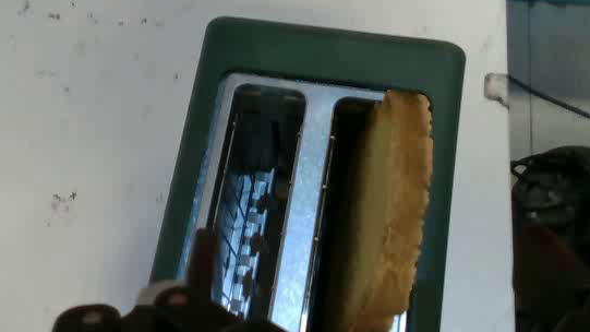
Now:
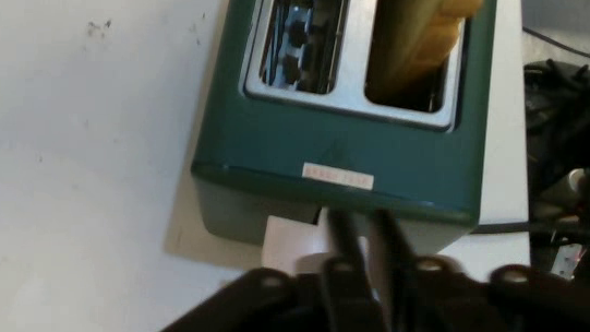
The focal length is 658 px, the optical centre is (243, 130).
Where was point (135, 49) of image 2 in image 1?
[99, 223]
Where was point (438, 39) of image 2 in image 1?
[370, 326]
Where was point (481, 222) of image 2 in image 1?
out of view
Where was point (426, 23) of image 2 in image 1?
[355, 312]
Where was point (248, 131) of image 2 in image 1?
out of view
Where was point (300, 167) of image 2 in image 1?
out of view
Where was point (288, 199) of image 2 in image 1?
out of view
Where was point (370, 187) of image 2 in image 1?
out of view
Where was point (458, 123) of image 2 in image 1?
out of view
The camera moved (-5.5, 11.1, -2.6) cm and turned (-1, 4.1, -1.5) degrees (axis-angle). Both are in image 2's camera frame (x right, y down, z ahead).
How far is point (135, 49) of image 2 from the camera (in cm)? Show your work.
In image 1: (99, 223)
Lens distortion: small
With the camera's turn undone = (99, 223) rotated by (1, -4.1, 1.5) degrees = (47, 208)
Shift in y = 208 - 49 = 159 px
Pixels from centre = 208 - 130 = 78 px
Depth = (focal length × move down - pixels from centre × move ahead) / shift = (658 × 11.1 - 78 × (-2.6)) / 159 = (7303.8 - (-202.8)) / 159 = 7506.6 / 159 = 47.2 cm
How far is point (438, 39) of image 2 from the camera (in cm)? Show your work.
In image 1: (370, 326)
Lens distortion: small
With the camera's turn undone = (370, 326) rotated by (1, -4.1, 1.5) degrees = (316, 314)
Shift in y = 314 - 39 = 275 px
Pixels from centre = 314 - 130 = 184 px
Depth = (focal length × move down - pixels from centre × move ahead) / shift = (658 × 11.1 - 184 × (-2.6)) / 275 = (7303.8 - (-478.4)) / 275 = 7782.2 / 275 = 28.3 cm
